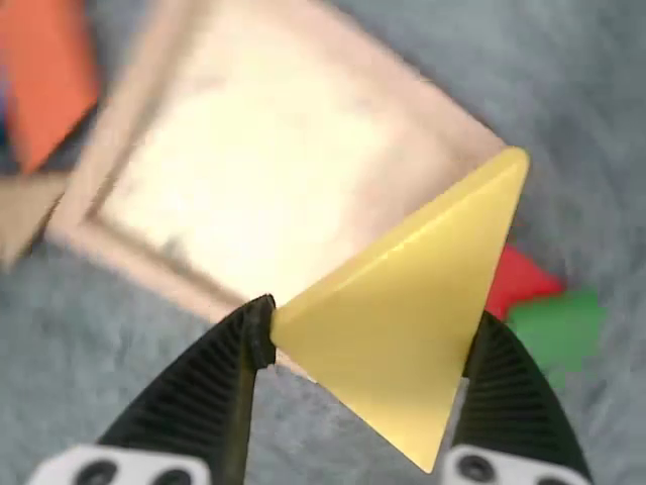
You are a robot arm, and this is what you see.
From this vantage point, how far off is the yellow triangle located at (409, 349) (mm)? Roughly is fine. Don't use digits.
one hundred thirteen millimetres
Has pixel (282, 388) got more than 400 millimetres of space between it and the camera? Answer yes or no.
no
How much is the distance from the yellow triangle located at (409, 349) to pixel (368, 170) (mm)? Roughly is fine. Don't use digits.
eighty-six millimetres
